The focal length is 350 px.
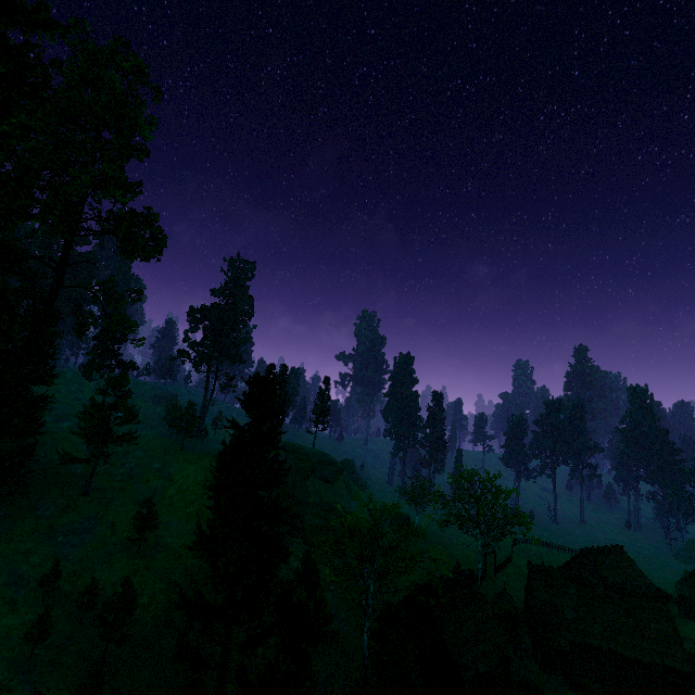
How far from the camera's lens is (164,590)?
36281mm

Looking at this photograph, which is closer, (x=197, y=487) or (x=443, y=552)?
(x=197, y=487)

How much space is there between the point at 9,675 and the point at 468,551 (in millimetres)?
62764

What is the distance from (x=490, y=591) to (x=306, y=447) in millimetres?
40663

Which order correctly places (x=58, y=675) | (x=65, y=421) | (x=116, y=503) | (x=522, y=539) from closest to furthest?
(x=58, y=675)
(x=116, y=503)
(x=65, y=421)
(x=522, y=539)

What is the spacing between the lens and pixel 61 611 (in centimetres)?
3162

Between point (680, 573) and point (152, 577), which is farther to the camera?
point (680, 573)

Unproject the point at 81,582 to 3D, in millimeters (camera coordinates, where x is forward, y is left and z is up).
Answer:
(35125, 26838, -23764)

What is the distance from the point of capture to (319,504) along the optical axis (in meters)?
60.7

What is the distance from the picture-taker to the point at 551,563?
67.7m

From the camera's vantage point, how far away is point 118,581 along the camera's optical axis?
118 ft

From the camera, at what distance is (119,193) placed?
3831cm

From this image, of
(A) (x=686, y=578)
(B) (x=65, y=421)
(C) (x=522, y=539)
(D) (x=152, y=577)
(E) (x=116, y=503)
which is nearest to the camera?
(D) (x=152, y=577)

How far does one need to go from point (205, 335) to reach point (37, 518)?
45.2 meters

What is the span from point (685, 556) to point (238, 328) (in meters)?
114

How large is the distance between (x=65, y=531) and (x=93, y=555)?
15.3ft

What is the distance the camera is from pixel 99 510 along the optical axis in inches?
1740

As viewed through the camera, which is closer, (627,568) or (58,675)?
(58,675)

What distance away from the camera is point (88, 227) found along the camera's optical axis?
4897cm

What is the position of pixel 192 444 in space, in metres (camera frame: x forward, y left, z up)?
(66.94, 29.81, -18.72)

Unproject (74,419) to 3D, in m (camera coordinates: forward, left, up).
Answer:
(69.94, 54.97, -14.53)

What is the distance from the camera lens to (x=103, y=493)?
48312 mm

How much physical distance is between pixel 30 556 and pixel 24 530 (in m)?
4.06
